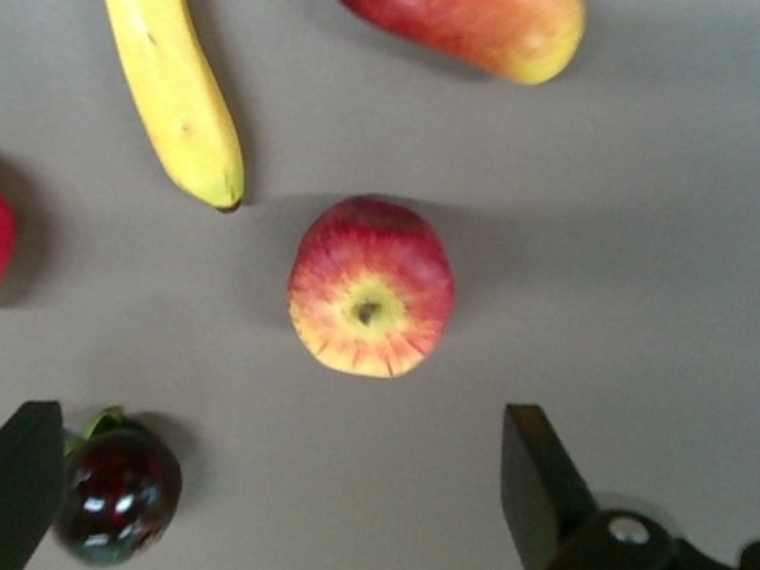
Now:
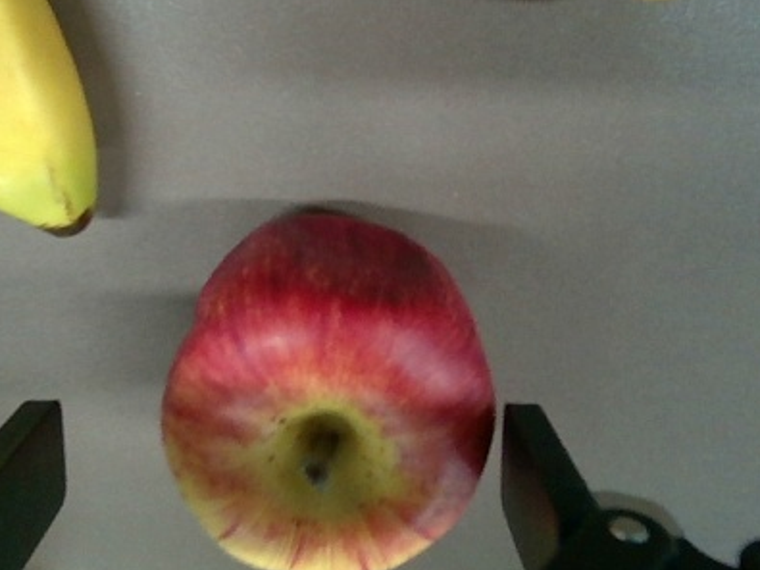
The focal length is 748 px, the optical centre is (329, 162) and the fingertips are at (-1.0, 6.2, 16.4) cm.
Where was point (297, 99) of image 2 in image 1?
[350, 138]
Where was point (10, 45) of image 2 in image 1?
[209, 113]
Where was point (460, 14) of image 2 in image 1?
[436, 91]
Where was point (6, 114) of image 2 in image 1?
[207, 147]
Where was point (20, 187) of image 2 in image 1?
[210, 184]
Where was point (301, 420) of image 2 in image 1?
[357, 293]
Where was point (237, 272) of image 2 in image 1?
[324, 223]
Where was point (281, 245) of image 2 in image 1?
[345, 211]
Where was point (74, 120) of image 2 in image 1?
[236, 151]
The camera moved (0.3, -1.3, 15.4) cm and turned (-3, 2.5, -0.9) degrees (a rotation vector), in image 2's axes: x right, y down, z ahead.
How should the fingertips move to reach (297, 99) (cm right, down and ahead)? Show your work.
Same point in image 1: (350, 138)
Lens distortion: small
With the camera's turn undone = (350, 138) rotated by (3, -2.5, 0.9) degrees = (318, 99)
Parallax in x = 318 - 297 = 21 px
Pixels from centre = 318 - 329 = -11 px
Depth = (focal length * move right - pixels from centre * move ahead) / parallax = (748 * 0.3 - (-11) * 15.4) / 21 = (224.4 - (-169.4)) / 21 = 393.8 / 21 = 18.8 cm
Right of the camera = (x - centre x) * depth / focal length = (297 - 329) * 18.8 / 748 = -0.8 cm
Down from the camera = (y - centre y) * depth / focal length = (99 - 162) * 18.8 / 748 = -1.6 cm
From the fingertips = (right, down, depth) - fingertips = (-0.8, -1.6, 18.8) - (-1.0, 6.2, 16.4) = (0.2, -7.8, 2.4) cm
Between the fingers? no
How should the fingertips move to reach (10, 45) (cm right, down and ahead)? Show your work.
Same point in image 1: (209, 113)
Lens distortion: small
With the camera's turn undone = (209, 113) rotated by (3, -2.5, 0.9) degrees = (176, 71)
Parallax in x = 176 - 10 = 166 px
Pixels from centre = 176 - 329 = -153 px
Depth = (focal length * move right - pixels from centre * move ahead) / parallax = (748 * 0.3 - (-153) * 15.4) / 166 = (224.4 - (-2356.2)) / 166 = 2580.6 / 166 = 15.5 cm
Right of the camera = (x - centre x) * depth / focal length = (10 - 329) * 15.5 / 748 = -6.6 cm
Down from the camera = (y - centre y) * depth / focal length = (45 - 162) * 15.5 / 748 = -2.4 cm
From the fingertips = (right, down, depth) - fingertips = (-6.6, -2.4, 15.5) - (-1.0, 6.2, 16.4) = (-5.6, -8.6, -0.9) cm
Between the fingers? no
